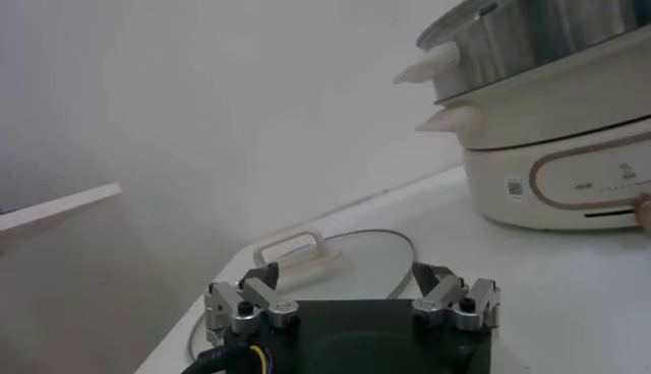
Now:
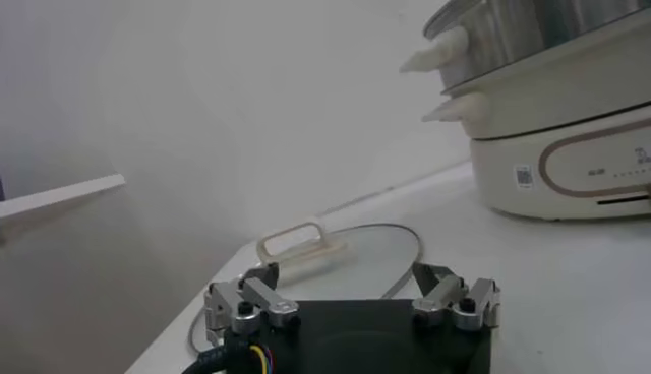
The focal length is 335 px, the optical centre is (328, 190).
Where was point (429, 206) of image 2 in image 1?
[424, 212]
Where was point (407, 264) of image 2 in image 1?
[403, 271]
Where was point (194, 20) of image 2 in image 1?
[188, 25]
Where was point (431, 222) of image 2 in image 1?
[426, 228]
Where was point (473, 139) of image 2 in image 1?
[466, 149]
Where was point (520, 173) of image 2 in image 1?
[511, 184]
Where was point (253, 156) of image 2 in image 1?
[249, 160]
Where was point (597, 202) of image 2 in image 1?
[584, 215]
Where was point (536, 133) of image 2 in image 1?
[526, 147]
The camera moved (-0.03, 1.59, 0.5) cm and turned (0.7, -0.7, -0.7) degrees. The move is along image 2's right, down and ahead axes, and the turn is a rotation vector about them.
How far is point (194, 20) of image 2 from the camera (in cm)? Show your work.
Match in image 1: (188, 25)
Lens distortion: small
Corrected for the turn = (188, 25) rotated by (-0.7, 0.7, 0.7) degrees = (196, 29)
Disparity in y = 29 - 20 = 9 px, too small to triangulate
Depth by eye ~ 68.7 cm
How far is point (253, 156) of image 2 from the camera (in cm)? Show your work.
Match in image 1: (249, 160)
Lens distortion: small
Corrected for the turn = (249, 160) rotated by (-0.7, 0.7, 0.7) degrees = (254, 163)
Disparity in y = 163 - 156 = 7 px, too small to triangulate
Depth by eye ~ 73.3 cm
